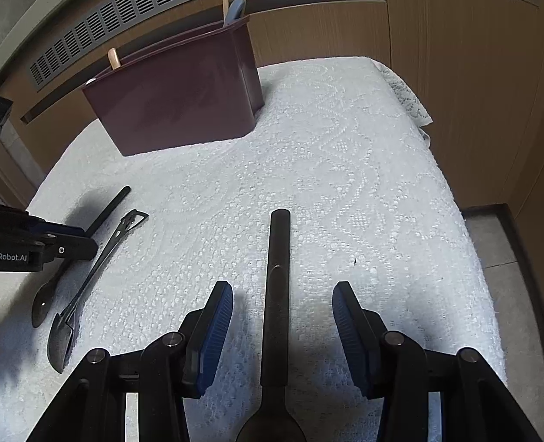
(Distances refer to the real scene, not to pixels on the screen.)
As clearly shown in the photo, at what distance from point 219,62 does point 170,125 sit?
0.086 m

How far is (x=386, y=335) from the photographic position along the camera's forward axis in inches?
2.97

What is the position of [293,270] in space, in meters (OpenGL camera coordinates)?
(0.012, -0.027, -0.144)

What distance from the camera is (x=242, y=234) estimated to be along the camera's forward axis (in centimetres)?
16.7

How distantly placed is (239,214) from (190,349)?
0.114 meters

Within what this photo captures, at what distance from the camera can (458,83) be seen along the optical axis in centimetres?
34.5

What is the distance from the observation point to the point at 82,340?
13.9cm

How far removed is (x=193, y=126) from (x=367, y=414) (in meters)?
0.258

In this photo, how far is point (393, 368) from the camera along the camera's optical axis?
6.5 centimetres

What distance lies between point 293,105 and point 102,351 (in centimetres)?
26.6

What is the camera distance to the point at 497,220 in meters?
0.631

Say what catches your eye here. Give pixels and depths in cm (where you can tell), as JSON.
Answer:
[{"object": "maroon utensil holder", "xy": [179, 97], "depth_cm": 21.3}, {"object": "wooden handle", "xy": [113, 57], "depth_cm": 24.3}, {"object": "white lace cloth", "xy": [370, 184]}, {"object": "silver utensil", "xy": [60, 338]}]

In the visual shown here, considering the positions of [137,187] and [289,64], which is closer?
[137,187]

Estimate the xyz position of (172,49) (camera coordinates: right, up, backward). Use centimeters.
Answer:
(-8.2, 13.8, -17.4)

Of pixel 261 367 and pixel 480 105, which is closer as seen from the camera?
pixel 261 367

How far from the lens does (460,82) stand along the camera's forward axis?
34.2 centimetres

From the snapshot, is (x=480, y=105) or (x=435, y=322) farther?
(x=480, y=105)

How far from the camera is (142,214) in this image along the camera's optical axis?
0.670 ft
